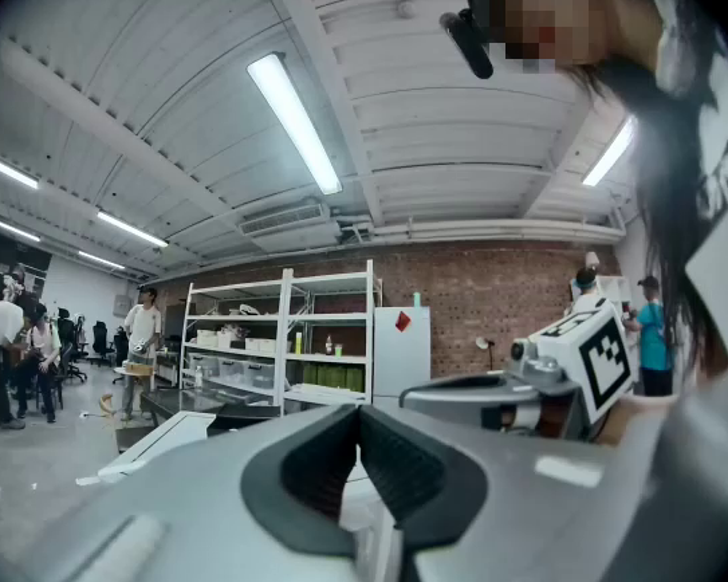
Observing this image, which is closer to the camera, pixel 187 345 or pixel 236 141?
pixel 236 141

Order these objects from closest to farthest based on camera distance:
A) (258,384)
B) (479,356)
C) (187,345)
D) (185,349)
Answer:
(258,384) → (479,356) → (187,345) → (185,349)

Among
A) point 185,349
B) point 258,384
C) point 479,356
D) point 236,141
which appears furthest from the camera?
point 185,349

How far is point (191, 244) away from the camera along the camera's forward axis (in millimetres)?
3266

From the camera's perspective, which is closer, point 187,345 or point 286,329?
point 286,329

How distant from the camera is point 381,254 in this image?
9.329ft

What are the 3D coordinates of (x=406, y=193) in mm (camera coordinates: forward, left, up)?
(2398, -540, 1213)

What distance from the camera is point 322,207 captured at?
229.9cm

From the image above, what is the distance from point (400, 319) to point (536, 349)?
1789 mm

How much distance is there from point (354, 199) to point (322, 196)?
1.355ft

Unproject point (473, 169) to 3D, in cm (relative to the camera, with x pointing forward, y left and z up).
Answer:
(182.6, -114.6, 126.7)

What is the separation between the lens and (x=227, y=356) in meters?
2.419

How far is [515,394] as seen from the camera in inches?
4.93

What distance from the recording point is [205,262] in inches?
145.78

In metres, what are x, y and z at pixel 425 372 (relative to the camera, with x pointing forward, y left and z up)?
(1.741, -0.573, -0.739)

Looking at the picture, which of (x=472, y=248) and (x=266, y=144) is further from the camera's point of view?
(x=472, y=248)

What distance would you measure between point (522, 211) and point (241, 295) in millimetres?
4309

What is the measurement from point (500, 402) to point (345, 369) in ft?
7.136

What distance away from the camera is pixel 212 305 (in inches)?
131.28

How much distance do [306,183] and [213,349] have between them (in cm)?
250.5

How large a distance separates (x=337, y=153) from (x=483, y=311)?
245.5 centimetres

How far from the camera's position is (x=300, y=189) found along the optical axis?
2040 mm

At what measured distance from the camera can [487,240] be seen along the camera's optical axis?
2591 mm
